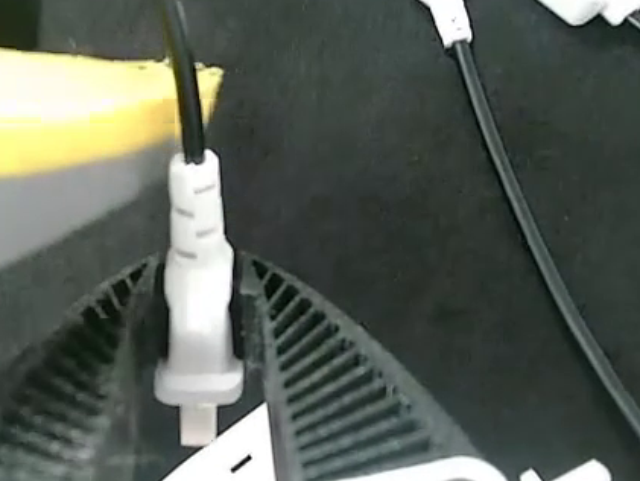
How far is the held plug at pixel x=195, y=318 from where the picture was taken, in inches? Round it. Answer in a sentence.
The distance between the lens and the held plug at pixel x=195, y=318 is 5in.
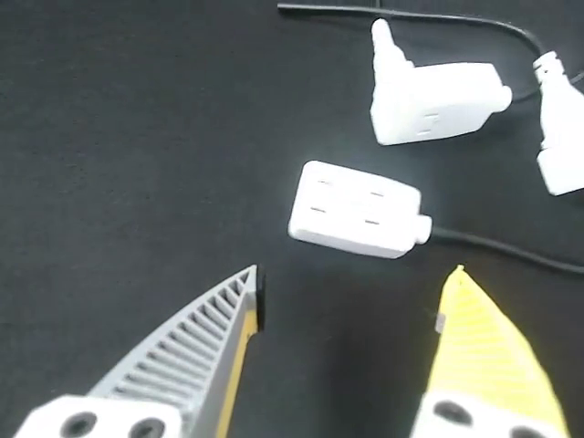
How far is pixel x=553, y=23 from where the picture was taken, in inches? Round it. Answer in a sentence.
The distance between the lens and pixel x=553, y=23 is 10in.
